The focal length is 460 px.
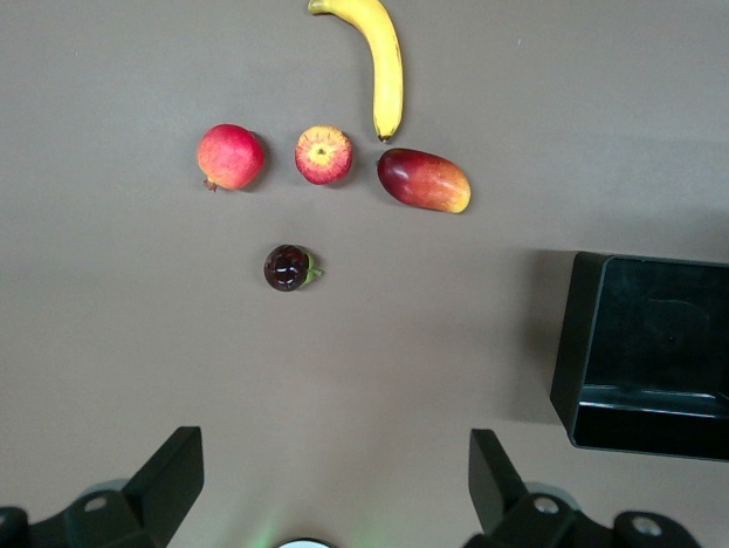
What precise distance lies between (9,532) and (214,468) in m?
0.673

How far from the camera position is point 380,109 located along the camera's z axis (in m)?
0.558

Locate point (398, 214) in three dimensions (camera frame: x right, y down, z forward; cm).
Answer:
(4.6, -7.9, 61.2)

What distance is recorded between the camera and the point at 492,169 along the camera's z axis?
59.4 cm

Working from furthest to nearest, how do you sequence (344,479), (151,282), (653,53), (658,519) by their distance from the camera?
(344,479)
(151,282)
(653,53)
(658,519)

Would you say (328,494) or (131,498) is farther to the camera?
(328,494)

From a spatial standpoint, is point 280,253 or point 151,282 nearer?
point 280,253

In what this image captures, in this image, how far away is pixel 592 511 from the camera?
2.233ft

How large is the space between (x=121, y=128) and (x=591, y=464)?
824mm

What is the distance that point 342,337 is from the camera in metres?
0.648

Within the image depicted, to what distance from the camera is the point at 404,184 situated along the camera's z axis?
21.82 inches

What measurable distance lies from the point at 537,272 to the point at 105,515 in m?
0.598

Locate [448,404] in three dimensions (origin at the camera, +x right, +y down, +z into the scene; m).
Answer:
(0.123, 0.191, 0.658)

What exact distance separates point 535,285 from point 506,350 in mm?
101

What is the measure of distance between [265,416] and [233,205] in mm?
314

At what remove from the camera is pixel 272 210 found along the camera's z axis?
62.0 centimetres

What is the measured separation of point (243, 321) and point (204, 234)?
13.4cm

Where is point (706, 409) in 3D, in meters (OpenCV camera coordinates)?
(0.483, 0.191, 0.633)

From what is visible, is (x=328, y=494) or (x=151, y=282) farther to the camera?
(x=328, y=494)

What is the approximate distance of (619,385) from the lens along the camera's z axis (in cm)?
64.2

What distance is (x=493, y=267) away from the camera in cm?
61.8

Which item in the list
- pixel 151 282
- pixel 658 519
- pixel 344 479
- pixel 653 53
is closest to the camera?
pixel 658 519

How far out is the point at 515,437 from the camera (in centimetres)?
66.4
